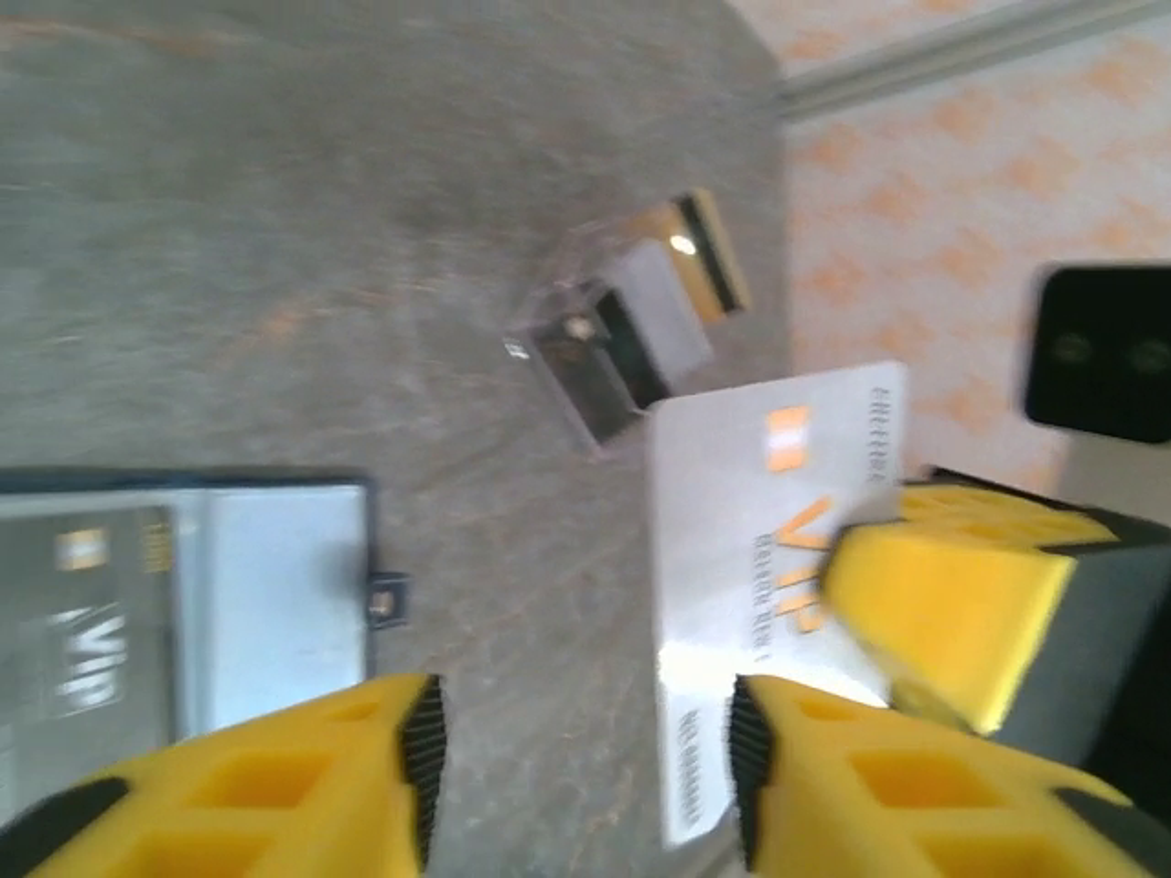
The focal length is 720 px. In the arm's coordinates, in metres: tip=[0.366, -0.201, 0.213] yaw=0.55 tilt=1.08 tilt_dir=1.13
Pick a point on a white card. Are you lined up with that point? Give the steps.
White card: pixel (751, 494)
Where the gripper would land if lowered vertically: (23, 594)
Error right in the image ~ 0.038 m
Error up in the image ~ 0.027 m
Image right, in the arm's axes = (cos(yaw), sin(yaw)) = (cos(0.55), sin(0.55)) = (0.853, 0.523)
Image up, in the arm's axes = (-sin(yaw), cos(yaw)) = (-0.523, 0.853)
Move = error right * image right + error up * image up = 0.038 * (0.853, 0.523) + 0.027 * (-0.523, 0.853) = (0.018, 0.043) m
New position = tip + move = (0.366, -0.201) + (0.018, 0.043) = (0.384, -0.158) m
Distance to move = sqrt(0.018**2 + 0.043**2) = 0.047 m
Lined up (within 0.02 m)? 0.047 >= 0.02, so no
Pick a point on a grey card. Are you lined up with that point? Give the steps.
Grey card: pixel (85, 621)
Where the gripper would land if lowered vertically: (23, 594)
Error right in the image ~ 0.015 m
Error up in the image ~ -0.009 m
Image right, in the arm's axes = (cos(yaw), sin(yaw)) = (cos(0.55), sin(0.55)) = (0.853, 0.523)
Image up, in the arm's axes = (-sin(yaw), cos(yaw)) = (-0.523, 0.853)
Move = error right * image right + error up * image up = 0.015 * (0.853, 0.523) + (-0.009) * (-0.523, 0.853) = (0.018, 0.000) m
New position = tip + move = (0.366, -0.201) + (0.018, 0.000) = (0.384, -0.201) m
Distance to move = sqrt(0.018**2 + 0.000**2) = 0.018 m
Lined up (within 0.02 m)? 0.018 < 0.02, so yes
